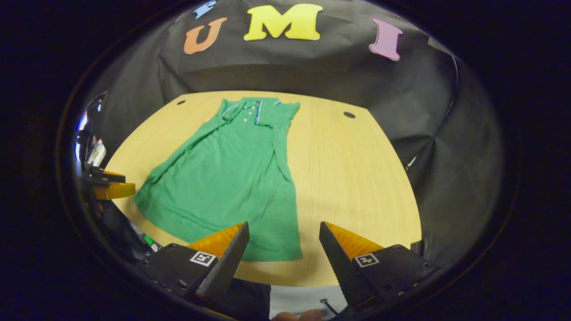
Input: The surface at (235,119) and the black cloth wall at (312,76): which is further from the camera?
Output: That would be the black cloth wall at (312,76).
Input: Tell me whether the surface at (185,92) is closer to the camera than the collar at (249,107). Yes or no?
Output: no
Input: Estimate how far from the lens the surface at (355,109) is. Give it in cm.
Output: Around 60.7 cm.
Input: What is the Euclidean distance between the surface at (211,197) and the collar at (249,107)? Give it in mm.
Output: I'd say 405 mm.
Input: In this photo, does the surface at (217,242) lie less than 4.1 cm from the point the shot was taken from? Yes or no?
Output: no
